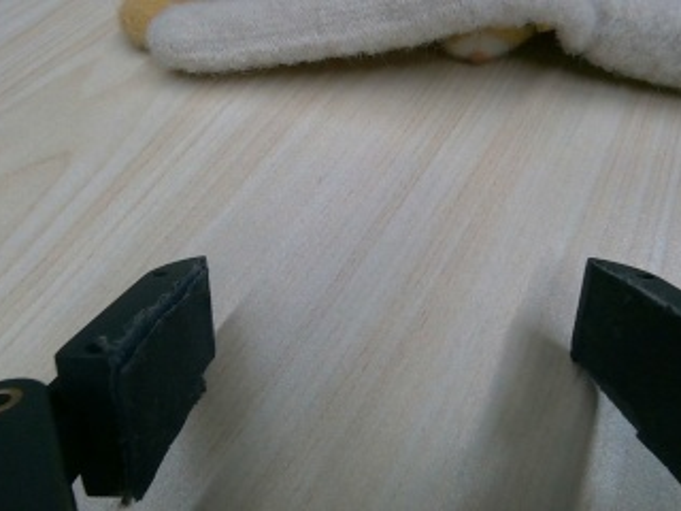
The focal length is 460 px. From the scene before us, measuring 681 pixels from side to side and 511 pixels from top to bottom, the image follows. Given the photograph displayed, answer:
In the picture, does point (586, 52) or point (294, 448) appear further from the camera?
point (586, 52)

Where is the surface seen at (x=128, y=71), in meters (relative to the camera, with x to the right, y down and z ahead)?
(-0.067, -0.058, 0.147)

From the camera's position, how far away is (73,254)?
11.6cm

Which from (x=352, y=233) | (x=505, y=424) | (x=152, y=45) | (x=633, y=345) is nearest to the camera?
(x=633, y=345)

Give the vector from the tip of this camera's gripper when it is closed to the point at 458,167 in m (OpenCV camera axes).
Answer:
(0.020, -0.032, 0.014)

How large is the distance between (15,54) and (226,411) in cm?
13.8

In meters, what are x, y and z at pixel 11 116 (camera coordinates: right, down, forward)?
(-0.098, -0.041, 0.139)

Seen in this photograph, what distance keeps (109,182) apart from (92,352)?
3.13 inches

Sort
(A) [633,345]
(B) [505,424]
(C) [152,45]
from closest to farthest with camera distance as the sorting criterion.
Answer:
(A) [633,345], (B) [505,424], (C) [152,45]

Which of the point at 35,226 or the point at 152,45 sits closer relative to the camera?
the point at 35,226

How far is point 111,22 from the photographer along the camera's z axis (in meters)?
0.16

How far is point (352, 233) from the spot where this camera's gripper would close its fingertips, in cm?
1.7

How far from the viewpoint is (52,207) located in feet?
0.40

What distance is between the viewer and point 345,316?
0.11m

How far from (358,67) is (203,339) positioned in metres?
0.10

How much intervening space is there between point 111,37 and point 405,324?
0.14 m

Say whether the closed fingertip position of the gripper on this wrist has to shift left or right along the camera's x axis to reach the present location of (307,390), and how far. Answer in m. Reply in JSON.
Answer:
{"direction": "left", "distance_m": 0.020}

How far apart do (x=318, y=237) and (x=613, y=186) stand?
0.267ft

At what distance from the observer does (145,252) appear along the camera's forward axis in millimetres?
116

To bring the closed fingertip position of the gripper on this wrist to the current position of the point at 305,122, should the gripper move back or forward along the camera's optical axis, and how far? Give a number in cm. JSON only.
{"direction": "forward", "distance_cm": 2.2}

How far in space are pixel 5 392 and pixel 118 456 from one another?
0.02 metres

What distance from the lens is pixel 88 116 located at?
13.9cm

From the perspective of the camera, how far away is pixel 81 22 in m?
0.16

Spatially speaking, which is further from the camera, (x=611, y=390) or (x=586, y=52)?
(x=586, y=52)

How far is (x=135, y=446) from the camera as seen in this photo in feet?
0.20

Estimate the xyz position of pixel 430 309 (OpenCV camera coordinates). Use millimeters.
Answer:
(21, 13, 107)

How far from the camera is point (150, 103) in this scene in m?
0.14
